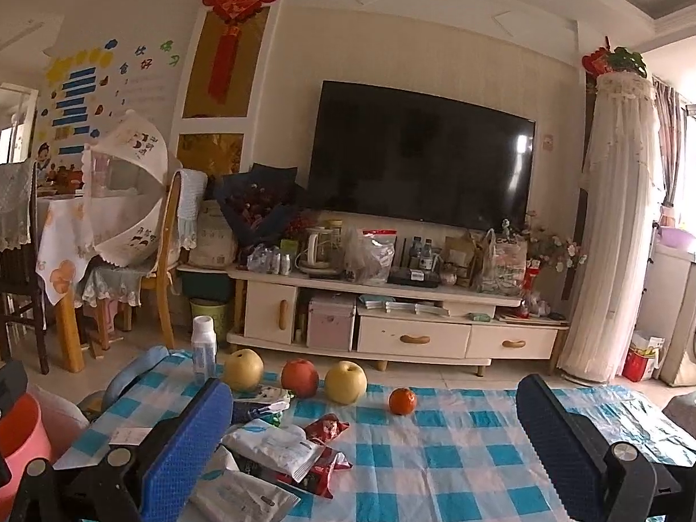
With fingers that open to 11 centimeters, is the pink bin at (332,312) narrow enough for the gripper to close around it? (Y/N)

N

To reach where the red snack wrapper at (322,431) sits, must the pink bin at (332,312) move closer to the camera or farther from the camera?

Closer

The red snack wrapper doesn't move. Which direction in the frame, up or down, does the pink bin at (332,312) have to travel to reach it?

Down

